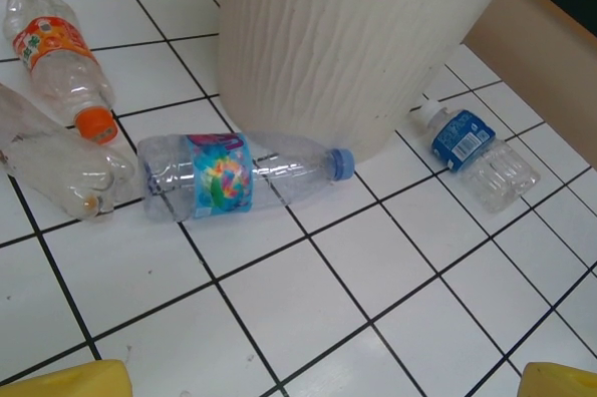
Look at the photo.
Operator: Which way do you tap the small dark-blue-labelled bottle at (477, 155), left or right in this view, to close the gap between it and the blue-labelled bottle at (242, 174)?
Robot: left
Operator: Scanning the image like a line of English text, which would you come to first, the blue-labelled bottle at (242, 174) or the orange-labelled bottle at (60, 54)?
Robot: the orange-labelled bottle
Operator: To crop the orange-labelled bottle at (60, 54) out of this picture while leaving the small dark-blue-labelled bottle at (477, 155) in, which edge, left or right, should the crop come from?
Robot: left
Operator: If fog creeps into the image from the bottom edge, which of the orange-labelled bottle at (60, 54) or the small dark-blue-labelled bottle at (477, 155) is swallowed first?
Robot: the small dark-blue-labelled bottle
